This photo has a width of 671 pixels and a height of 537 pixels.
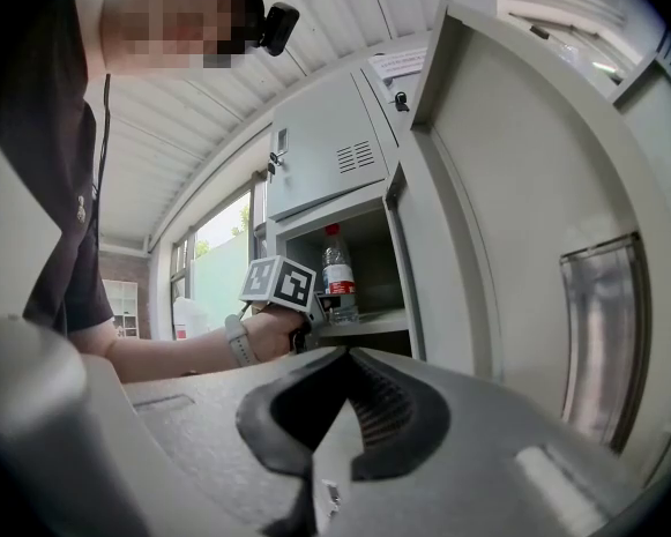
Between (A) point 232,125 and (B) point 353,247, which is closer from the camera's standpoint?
(B) point 353,247

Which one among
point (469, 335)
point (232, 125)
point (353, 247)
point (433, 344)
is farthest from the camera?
point (232, 125)

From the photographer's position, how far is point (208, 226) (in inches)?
81.55

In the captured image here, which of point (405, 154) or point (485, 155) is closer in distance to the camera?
point (485, 155)

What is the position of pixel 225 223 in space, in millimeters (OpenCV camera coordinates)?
(-1300, -523, 1849)

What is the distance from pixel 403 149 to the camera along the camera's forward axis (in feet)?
0.512

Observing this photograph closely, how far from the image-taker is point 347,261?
361 millimetres

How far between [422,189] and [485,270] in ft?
0.293

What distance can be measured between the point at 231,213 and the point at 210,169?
0.539 meters

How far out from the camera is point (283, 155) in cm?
37.1

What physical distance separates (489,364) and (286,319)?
236 millimetres

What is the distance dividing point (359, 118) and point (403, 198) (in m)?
0.247

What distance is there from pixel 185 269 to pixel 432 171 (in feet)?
10.331

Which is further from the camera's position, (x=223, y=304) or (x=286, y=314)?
(x=223, y=304)

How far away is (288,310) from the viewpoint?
0.816 feet

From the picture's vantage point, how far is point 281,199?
0.353m

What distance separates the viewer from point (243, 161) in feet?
4.642

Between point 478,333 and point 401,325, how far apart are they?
0.658 feet

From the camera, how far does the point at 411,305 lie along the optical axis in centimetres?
23.5

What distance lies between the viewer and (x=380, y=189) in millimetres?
275

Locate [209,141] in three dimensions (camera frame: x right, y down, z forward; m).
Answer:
(-1.344, -1.320, 1.364)

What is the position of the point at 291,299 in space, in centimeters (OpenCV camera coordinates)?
(-5.8, 4.1, 22.7)

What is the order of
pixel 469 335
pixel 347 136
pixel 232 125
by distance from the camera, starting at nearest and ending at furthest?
pixel 469 335 → pixel 347 136 → pixel 232 125
